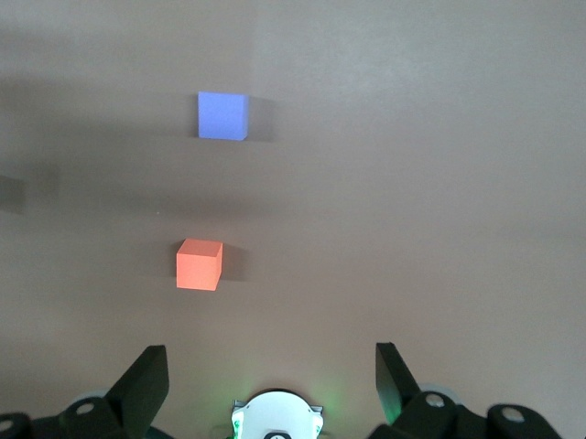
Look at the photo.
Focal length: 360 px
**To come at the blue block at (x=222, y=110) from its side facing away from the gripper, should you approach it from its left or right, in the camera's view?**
left

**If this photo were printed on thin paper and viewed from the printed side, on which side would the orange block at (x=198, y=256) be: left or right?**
left

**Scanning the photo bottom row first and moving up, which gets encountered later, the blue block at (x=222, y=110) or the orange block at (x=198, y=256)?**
the blue block

